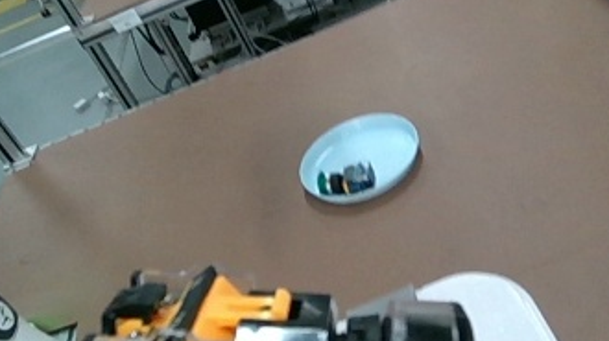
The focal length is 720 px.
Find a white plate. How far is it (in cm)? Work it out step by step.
Location: (381, 139)
Edges: (303, 187), (416, 131)
Span in pixels = sqrt((416 - 303)**2 + (187 - 131)**2) = 126 px
Physical span ~ 18.6 cm
Distance from the camera = focal length * physical span / span in pixels = 720 * 18.6 / 126 = 106.3 cm
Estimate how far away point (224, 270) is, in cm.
99.3
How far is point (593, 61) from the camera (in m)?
1.080
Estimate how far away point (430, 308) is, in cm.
13.6
